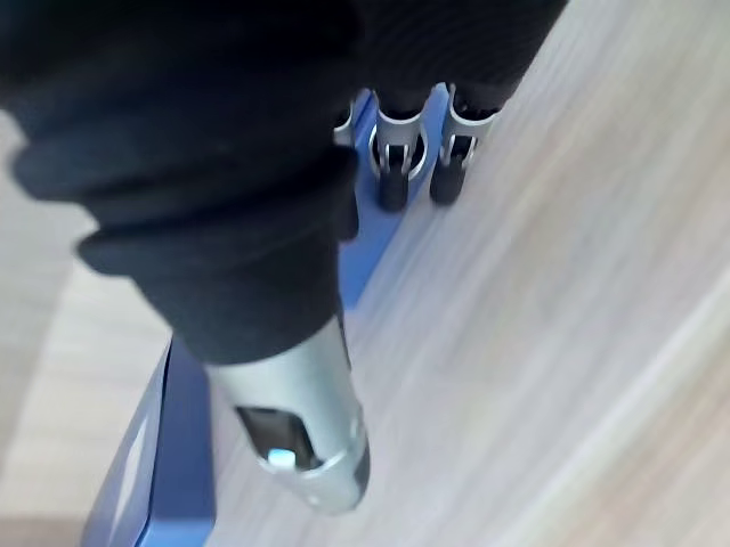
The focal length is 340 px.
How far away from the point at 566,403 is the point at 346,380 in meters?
0.062

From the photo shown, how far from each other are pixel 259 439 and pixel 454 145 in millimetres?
111

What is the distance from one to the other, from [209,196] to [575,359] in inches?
3.78

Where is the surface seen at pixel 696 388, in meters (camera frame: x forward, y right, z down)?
(0.075, 0.075, 0.022)

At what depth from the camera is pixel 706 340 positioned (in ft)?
0.247

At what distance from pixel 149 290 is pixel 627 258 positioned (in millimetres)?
108

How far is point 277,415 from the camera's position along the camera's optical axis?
0.213ft

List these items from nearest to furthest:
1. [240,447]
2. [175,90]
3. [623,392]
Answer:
[175,90]
[623,392]
[240,447]

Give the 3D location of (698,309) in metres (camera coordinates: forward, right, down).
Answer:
(0.077, 0.077, 0.005)

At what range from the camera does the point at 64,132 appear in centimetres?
4.3

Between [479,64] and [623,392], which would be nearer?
[479,64]

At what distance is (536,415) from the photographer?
0.096 meters

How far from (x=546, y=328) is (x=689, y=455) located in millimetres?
40

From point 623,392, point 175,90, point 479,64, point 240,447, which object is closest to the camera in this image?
point 175,90

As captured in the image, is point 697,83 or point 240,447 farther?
point 240,447

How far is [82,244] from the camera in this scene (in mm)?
53

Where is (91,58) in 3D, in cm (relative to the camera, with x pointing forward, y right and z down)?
(3.9, -3.0, -2.6)

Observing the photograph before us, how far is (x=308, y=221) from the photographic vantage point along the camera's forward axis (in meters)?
0.053

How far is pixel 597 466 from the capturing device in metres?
0.085

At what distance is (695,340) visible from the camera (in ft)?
0.251

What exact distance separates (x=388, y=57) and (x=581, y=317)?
3.17 inches

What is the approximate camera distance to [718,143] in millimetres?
79

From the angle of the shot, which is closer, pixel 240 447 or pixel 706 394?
pixel 706 394
